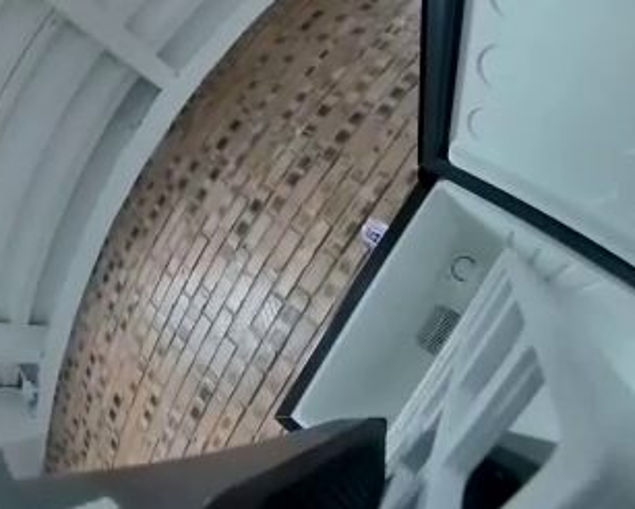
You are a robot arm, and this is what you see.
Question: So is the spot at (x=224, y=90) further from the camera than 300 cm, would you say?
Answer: no

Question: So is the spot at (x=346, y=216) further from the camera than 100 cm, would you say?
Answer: no

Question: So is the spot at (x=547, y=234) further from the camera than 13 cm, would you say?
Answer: yes

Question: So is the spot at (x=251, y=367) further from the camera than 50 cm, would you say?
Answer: yes

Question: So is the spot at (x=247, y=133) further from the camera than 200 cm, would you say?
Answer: no

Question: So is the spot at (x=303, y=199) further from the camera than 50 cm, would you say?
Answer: yes

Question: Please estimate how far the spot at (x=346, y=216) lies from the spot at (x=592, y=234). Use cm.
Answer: 64.6

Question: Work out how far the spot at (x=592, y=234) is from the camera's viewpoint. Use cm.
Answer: 21.2

